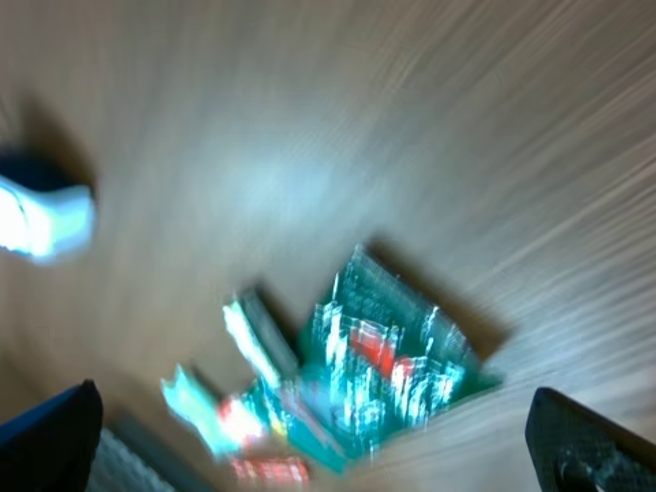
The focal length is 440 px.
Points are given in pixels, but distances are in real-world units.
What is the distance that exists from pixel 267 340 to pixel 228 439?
0.235 meters

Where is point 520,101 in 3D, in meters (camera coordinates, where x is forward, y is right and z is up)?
(0.233, 0.100, 0.075)

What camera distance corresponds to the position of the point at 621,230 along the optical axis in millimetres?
242

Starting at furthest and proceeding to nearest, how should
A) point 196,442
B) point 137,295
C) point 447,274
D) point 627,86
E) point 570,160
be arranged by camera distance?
point 196,442 > point 137,295 > point 447,274 > point 570,160 > point 627,86

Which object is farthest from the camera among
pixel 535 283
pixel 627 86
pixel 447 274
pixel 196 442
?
pixel 196 442

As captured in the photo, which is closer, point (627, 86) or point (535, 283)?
point (627, 86)

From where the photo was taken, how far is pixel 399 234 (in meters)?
0.311

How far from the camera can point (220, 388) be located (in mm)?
560

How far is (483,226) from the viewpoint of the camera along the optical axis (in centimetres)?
27.8

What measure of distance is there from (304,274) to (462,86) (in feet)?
0.649

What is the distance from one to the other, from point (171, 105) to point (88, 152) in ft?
0.472

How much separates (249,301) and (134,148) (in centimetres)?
17.5

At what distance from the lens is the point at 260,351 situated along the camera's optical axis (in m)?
0.405

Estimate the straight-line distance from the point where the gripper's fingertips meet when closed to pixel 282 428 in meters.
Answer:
0.438

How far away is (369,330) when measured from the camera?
35.6 cm

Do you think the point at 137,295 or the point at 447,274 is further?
the point at 137,295

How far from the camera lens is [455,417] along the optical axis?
1.247 feet

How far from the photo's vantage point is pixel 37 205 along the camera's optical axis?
0.422m

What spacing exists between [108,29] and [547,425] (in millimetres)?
389

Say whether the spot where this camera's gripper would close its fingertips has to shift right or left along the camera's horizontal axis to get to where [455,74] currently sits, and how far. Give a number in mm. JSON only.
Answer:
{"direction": "right", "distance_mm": 72}

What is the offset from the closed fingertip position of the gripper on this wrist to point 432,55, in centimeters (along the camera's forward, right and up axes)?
(14.7, 6.0, 13.8)

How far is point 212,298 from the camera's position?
0.464 metres

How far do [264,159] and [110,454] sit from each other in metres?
0.658

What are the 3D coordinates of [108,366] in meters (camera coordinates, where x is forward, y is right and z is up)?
(0.709, -0.358, -0.197)

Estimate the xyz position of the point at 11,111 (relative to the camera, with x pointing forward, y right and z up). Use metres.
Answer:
(0.461, -0.340, 0.145)

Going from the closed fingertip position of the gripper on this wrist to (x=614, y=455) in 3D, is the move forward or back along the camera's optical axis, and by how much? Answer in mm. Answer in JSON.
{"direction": "back", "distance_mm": 25}

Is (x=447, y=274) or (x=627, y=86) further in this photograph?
(x=447, y=274)
